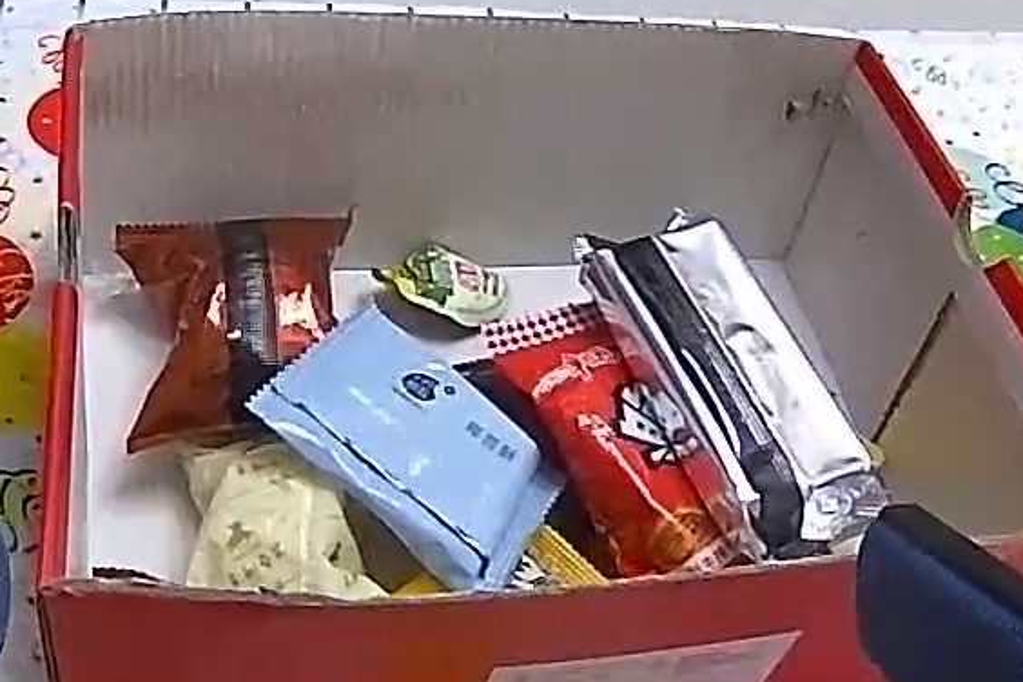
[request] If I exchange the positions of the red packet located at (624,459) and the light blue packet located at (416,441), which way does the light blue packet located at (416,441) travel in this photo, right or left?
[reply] Right.
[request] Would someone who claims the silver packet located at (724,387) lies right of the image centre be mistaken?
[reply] No.
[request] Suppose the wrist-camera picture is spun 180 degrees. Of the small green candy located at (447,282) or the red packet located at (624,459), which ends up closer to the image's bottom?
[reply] The small green candy.
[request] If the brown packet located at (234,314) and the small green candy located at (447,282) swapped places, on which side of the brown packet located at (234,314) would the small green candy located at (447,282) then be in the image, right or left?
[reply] Left.
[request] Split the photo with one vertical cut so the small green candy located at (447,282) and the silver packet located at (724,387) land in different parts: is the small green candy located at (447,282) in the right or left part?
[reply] Left.
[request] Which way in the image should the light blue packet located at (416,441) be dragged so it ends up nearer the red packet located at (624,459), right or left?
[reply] Right.
